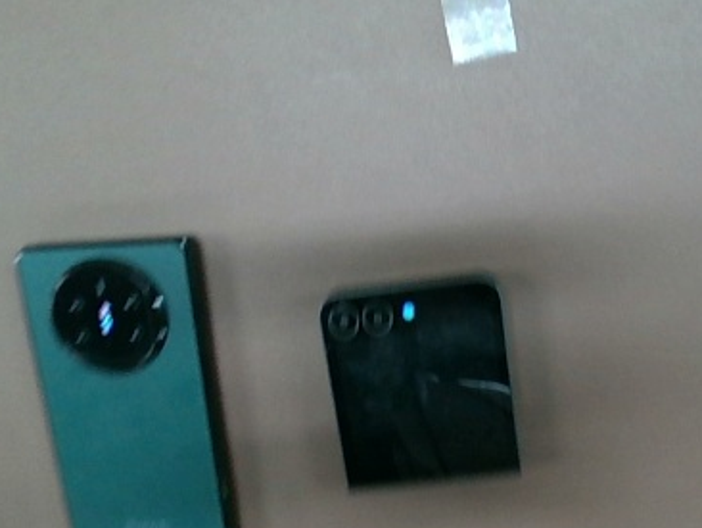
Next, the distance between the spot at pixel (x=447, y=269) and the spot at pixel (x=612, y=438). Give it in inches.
Around 4 in.

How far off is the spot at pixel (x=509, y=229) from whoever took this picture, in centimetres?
I'd say 29 cm.

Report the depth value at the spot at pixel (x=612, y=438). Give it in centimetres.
Maybe 30 cm.

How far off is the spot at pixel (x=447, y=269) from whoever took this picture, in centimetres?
I'd say 30 cm.

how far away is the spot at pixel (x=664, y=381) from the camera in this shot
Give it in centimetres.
The camera is 29 cm from the spot at pixel (x=664, y=381).

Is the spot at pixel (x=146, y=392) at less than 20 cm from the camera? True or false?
False

